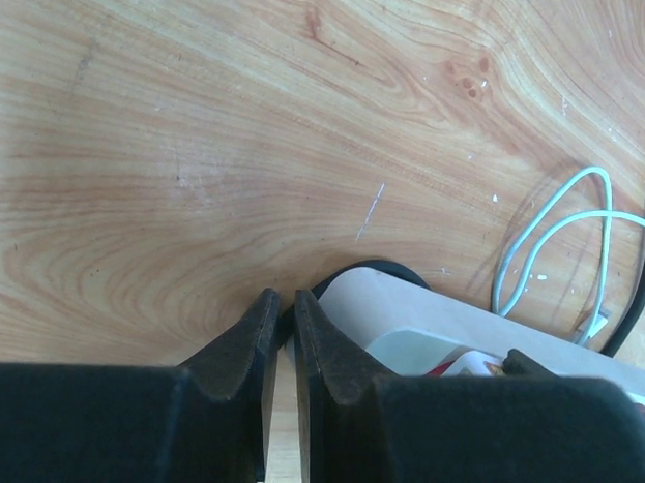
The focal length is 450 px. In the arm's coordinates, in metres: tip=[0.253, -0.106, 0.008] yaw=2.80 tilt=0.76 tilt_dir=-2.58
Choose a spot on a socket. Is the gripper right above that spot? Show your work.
Socket: pixel (406, 315)
Where the gripper would land: (279, 289)
Gap right in the picture ≈ 0.024 m
Gap up in the picture ≈ 0.000 m
Picture right, in the arm's axes = (cos(yaw), sin(yaw)) = (cos(2.80), sin(2.80)) = (-0.942, 0.335)
Picture up, in the arm's axes = (-sin(yaw), cos(yaw)) = (-0.335, -0.942)
Move = gap right × picture right + gap up × picture up = 0.024 × (-0.942, 0.335) + 0.000 × (-0.335, -0.942) = (-0.023, 0.008) m
New position = tip + move = (0.253, -0.106) + (-0.023, 0.008) = (0.230, -0.098) m
Distance to move = √((-0.023)² + 0.008²) = 0.024 m
Lined up (within 0.02 m)? 0.024 ≥ 0.02, so no
